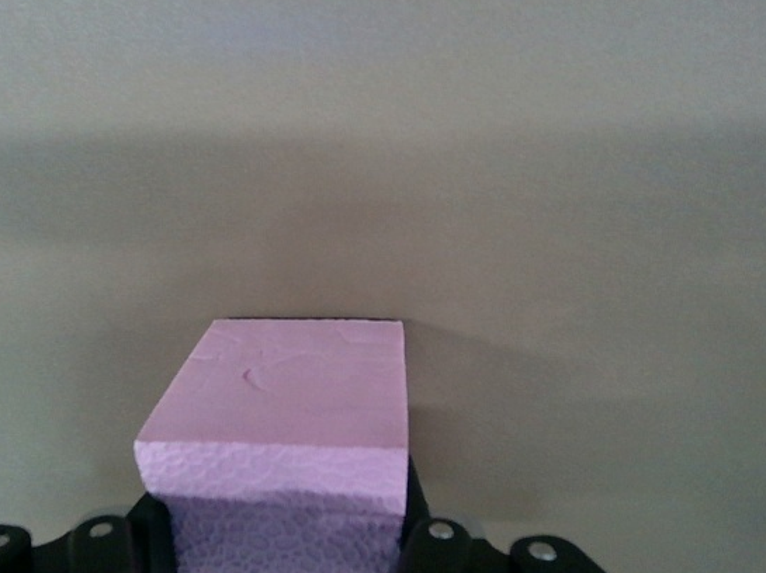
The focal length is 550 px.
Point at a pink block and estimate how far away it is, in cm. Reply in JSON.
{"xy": [271, 447], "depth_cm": 11.6}
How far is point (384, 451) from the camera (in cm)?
11.3
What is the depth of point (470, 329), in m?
0.167
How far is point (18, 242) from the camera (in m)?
0.172
